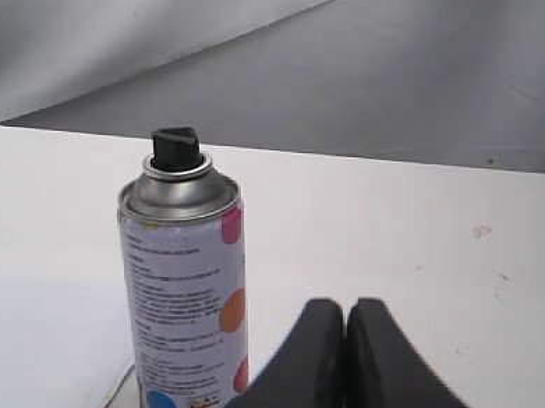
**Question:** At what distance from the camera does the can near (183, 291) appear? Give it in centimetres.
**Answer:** 33.9 cm

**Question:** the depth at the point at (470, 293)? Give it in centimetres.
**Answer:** 48.7 cm

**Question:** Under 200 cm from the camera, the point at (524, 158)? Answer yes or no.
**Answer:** yes

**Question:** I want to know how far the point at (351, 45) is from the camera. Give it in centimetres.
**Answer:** 92.3 cm

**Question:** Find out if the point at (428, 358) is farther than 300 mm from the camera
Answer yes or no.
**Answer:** yes

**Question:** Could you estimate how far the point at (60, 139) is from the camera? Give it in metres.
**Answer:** 0.751 m

